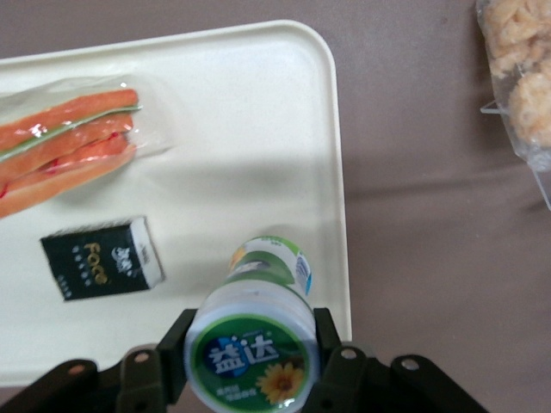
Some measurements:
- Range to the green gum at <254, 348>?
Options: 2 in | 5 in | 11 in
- 5 in
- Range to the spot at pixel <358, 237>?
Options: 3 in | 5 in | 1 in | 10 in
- 10 in
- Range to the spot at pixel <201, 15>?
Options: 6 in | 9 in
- 9 in
